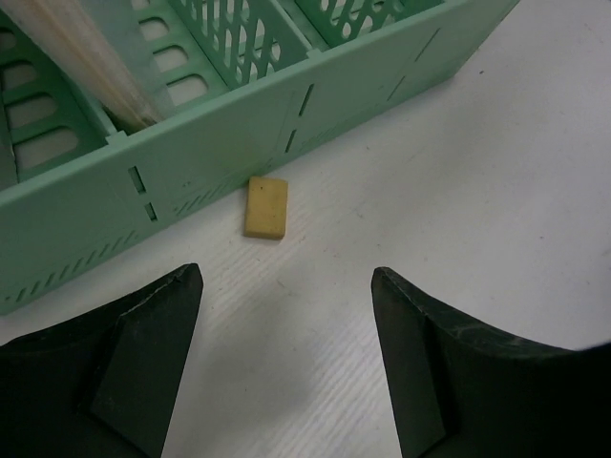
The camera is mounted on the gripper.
> I need the width of the small tan block.
23 mm
> Along its longest axis, how long is the small tan block?
34 mm
